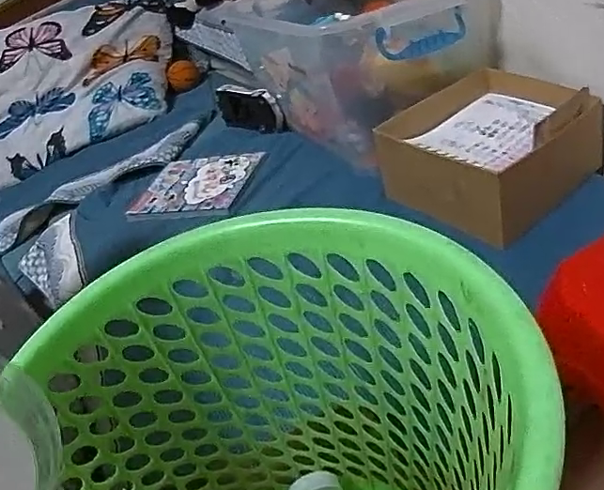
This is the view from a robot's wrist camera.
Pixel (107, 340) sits 0.314 m from the camera.
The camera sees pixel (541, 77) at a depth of 0.797 m.
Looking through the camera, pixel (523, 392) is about 0.193 m away.
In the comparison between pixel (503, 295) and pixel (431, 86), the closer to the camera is pixel (503, 295).
